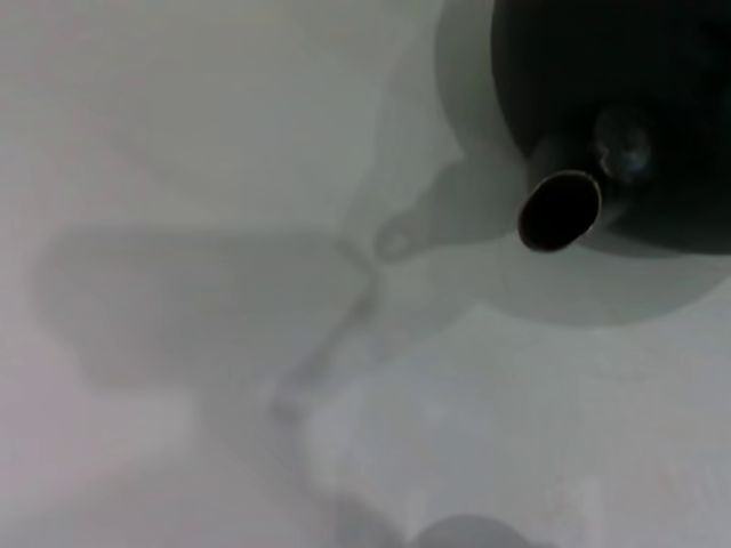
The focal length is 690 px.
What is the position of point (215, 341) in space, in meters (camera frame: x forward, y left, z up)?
(0.213, 0.044, -0.020)

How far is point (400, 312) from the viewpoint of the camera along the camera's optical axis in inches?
8.64

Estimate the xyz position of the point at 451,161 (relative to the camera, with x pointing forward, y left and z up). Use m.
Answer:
(0.236, -0.032, 0.039)

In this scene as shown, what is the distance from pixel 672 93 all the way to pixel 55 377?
18.2 centimetres

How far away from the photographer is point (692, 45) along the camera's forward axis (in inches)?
6.14

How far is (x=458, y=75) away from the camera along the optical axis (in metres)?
0.24

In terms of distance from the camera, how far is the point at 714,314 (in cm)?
22.7

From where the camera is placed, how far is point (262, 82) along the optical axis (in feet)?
0.78

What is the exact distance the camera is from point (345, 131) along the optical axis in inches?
9.29

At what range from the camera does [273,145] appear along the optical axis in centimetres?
23.3

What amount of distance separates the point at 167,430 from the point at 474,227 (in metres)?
0.12

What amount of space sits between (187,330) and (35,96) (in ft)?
0.31

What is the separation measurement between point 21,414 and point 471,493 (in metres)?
0.13

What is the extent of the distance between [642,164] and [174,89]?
0.15 meters

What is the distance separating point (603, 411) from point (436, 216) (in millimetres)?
80

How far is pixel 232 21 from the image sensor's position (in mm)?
245

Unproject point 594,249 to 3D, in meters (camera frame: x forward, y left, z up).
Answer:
(0.230, -0.078, 0.009)

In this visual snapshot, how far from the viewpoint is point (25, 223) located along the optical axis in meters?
0.22
